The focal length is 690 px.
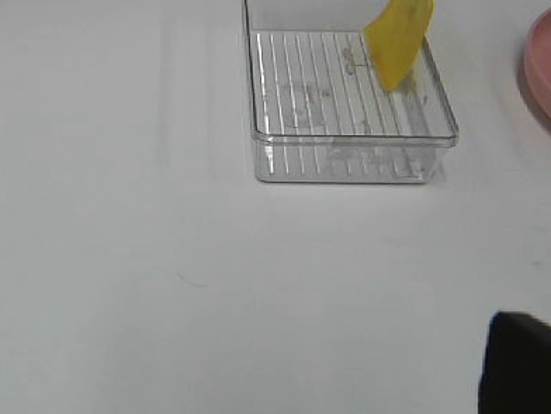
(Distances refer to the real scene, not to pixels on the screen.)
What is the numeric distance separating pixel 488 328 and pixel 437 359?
40mm

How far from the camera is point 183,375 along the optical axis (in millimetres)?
381

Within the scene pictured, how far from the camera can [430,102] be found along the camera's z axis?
499mm

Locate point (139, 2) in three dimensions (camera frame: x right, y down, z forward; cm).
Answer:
(-11.9, -18.0, 59.7)

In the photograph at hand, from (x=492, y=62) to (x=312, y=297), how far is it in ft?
0.939

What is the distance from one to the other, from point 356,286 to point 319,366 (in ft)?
0.200

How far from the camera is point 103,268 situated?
41.9cm

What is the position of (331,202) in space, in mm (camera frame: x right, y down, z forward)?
(37, -3, 476)

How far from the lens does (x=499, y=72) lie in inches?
23.00

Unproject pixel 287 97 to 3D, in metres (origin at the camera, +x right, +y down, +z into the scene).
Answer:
(0.009, -0.085, 0.539)

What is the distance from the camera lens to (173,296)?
0.413 metres

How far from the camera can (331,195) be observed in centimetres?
47.9

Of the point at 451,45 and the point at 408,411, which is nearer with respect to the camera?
the point at 408,411

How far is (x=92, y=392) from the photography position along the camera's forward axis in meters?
0.369

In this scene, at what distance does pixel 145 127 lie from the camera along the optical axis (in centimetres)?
50.0

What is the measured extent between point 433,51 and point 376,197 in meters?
0.178

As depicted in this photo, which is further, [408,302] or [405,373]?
[408,302]

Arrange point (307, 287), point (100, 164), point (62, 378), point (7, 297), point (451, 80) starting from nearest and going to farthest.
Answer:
1. point (62, 378)
2. point (7, 297)
3. point (307, 287)
4. point (100, 164)
5. point (451, 80)

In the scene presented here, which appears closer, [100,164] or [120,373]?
[120,373]

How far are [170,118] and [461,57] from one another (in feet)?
0.829

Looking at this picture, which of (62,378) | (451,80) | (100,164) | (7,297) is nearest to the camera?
(62,378)

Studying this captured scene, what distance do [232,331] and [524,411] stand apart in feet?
0.982

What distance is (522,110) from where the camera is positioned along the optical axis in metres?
0.556
